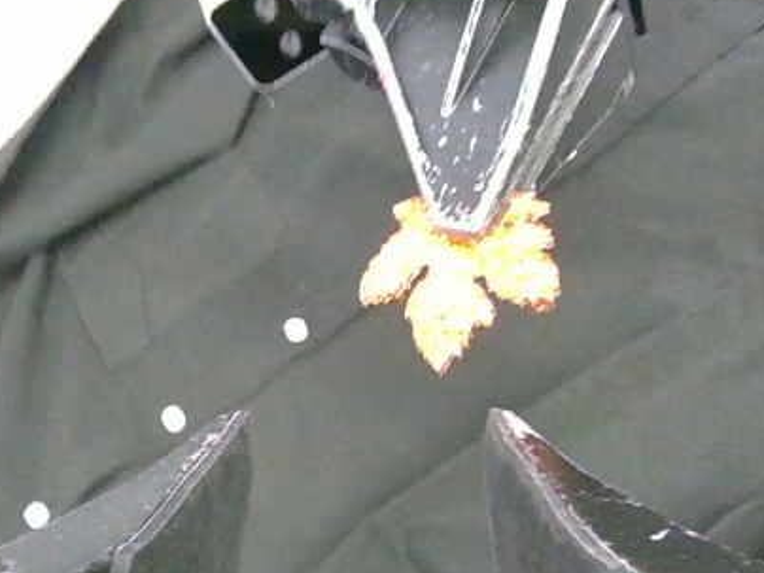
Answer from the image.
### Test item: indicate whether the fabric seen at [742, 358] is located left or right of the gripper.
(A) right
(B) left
A

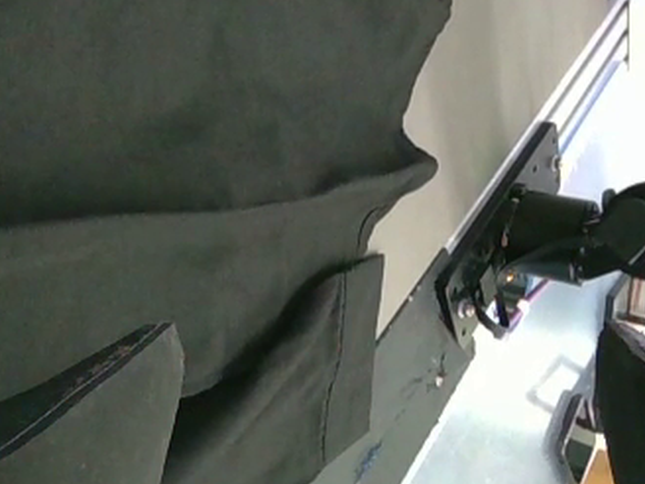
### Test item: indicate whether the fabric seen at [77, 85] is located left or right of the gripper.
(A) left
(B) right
A

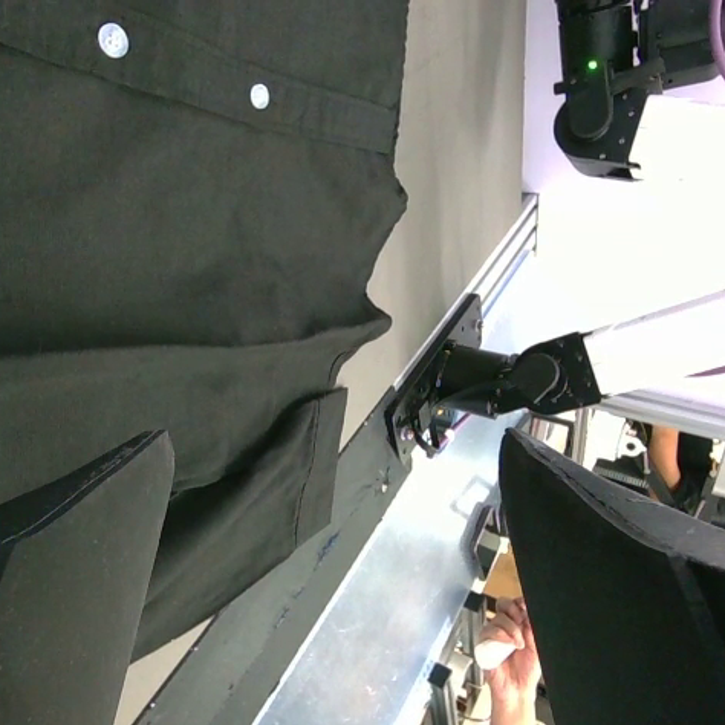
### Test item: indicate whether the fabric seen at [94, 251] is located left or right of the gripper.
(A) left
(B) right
A

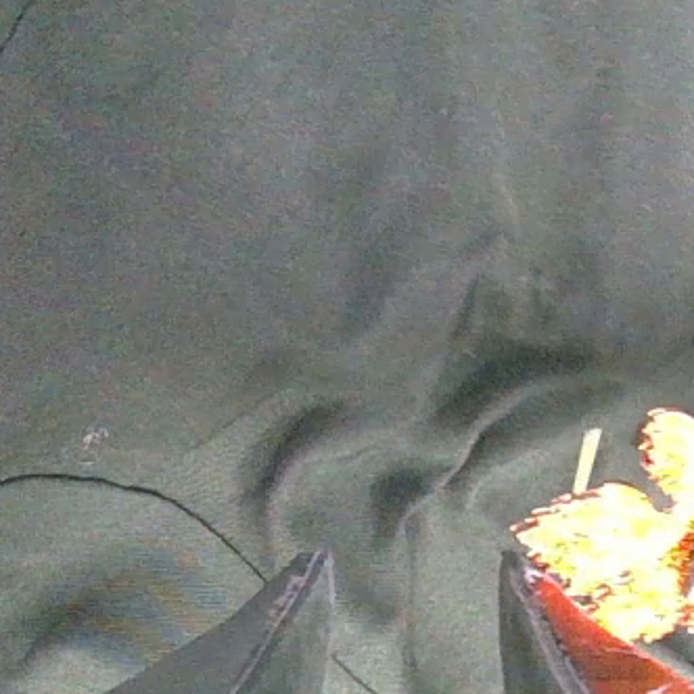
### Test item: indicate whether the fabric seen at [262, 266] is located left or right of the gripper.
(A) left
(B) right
A

